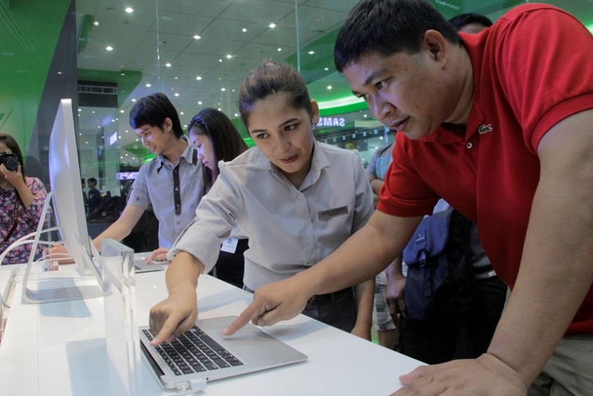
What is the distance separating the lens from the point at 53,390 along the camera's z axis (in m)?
0.72

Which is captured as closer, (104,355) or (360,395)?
(360,395)

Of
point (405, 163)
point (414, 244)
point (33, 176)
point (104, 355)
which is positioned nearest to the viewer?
point (104, 355)

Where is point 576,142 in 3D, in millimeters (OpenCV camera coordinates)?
(356, -71, 589)

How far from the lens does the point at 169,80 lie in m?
4.64

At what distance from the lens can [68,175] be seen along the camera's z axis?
911mm

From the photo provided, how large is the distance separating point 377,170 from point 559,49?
1.85m

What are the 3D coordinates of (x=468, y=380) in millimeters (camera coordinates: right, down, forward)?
(216, 229, 583)

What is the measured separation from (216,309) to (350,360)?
0.47 meters

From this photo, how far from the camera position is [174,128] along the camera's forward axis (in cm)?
253

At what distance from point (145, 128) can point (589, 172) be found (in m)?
2.16

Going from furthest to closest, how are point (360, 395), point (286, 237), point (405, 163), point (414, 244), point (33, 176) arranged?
point (33, 176), point (414, 244), point (286, 237), point (405, 163), point (360, 395)

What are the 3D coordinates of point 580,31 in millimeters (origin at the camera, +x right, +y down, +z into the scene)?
(414, -243, 674)

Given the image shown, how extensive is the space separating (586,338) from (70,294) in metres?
1.36

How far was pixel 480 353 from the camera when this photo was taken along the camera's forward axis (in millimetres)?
1534

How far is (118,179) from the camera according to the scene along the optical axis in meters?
4.34

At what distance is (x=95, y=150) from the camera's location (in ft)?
14.0

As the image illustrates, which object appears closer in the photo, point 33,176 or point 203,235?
point 203,235

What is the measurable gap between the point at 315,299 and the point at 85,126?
3733 millimetres

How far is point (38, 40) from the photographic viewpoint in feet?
13.9

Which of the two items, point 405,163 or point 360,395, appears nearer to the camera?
point 360,395

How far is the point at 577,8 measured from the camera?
308 centimetres

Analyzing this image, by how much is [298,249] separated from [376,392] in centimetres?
68
